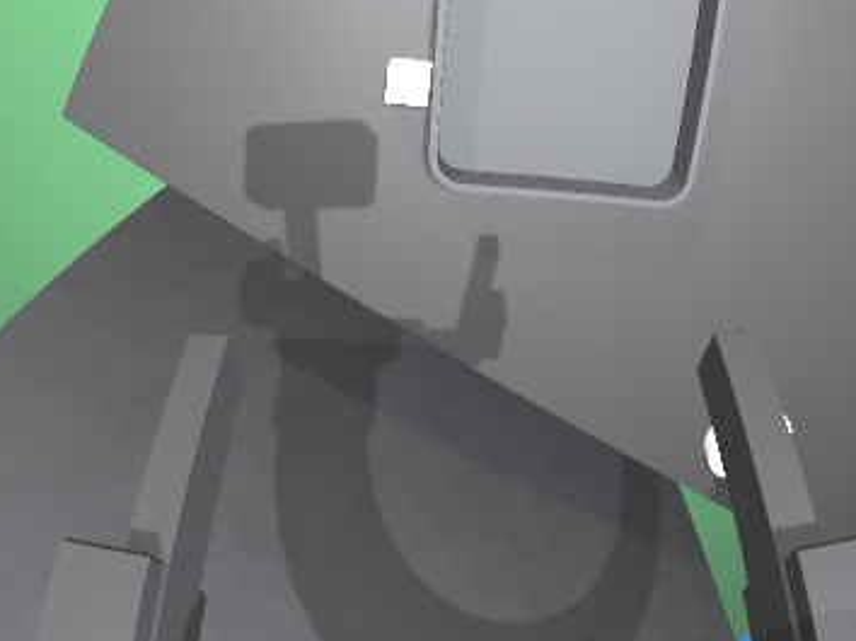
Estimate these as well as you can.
Distance from the claw tips to pixel (840, 56) is estimated at 412 mm.
The straight-line distance between the gripper tips and pixel (506, 209) is 305 mm.
The range from the camera to the tray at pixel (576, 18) is 350 mm.
From the end effector fingertips to the cube it is 270 mm.
Laterally, the tray lies away from the gripper tips by 69 mm right.
